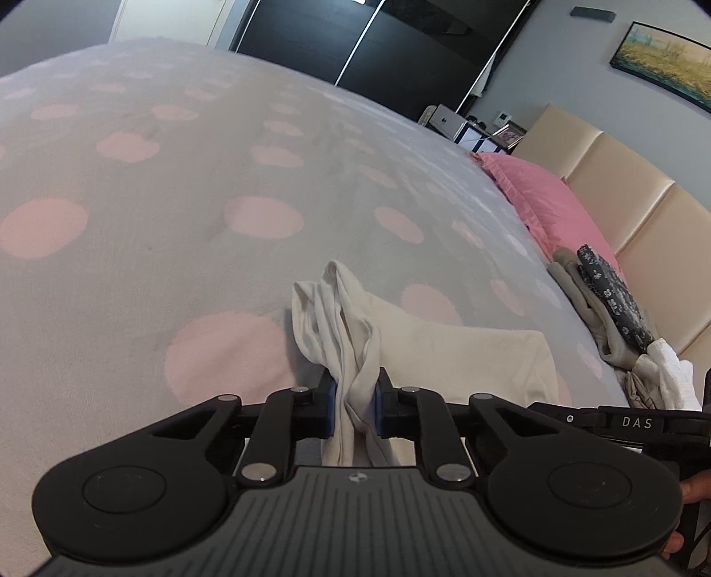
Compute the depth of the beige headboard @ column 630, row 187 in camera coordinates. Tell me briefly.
Roughly 92.3 centimeters.
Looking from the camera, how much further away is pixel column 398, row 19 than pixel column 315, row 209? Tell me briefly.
That's about 133.2 centimeters.
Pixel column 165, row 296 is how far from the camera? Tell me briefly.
Roughly 17.2 centimeters from the viewpoint.
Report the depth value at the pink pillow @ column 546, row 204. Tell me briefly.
I'd say 88.8 centimeters.
